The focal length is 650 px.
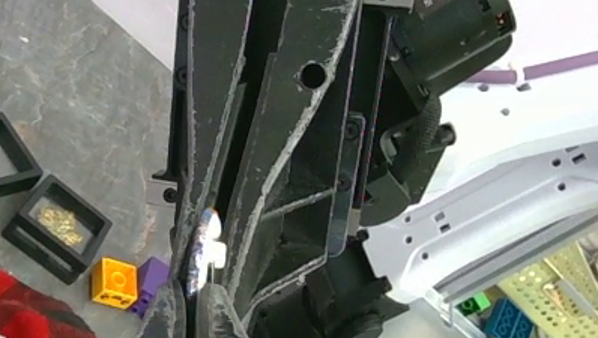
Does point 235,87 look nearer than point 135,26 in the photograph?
Yes

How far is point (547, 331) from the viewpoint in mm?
1074

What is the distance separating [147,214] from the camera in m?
0.62

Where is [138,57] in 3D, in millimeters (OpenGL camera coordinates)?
(-192, 132, -766)

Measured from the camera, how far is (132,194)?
61.8 cm

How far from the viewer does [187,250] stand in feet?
0.53

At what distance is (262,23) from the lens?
207 mm

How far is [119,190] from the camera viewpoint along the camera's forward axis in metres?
0.61

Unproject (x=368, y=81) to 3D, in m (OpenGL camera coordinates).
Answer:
(0.023, 0.029, -0.231)

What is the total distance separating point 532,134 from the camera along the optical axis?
396 millimetres

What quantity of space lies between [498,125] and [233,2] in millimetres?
224

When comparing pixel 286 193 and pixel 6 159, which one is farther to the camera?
pixel 6 159

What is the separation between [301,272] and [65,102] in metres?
0.48

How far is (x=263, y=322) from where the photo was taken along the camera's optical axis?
2.002ft

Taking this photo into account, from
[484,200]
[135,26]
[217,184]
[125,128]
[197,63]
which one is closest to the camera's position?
[217,184]

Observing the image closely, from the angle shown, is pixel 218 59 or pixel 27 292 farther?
pixel 27 292

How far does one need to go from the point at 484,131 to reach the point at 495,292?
70.0cm

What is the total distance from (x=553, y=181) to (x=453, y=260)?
93 millimetres

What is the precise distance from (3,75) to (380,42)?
468 mm

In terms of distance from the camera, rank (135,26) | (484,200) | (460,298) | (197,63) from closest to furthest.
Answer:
1. (197,63)
2. (484,200)
3. (135,26)
4. (460,298)

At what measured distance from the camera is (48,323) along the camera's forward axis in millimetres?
255

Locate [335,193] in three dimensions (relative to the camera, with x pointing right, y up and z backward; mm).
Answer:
(12, -9, -227)

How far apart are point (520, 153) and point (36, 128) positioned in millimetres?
407
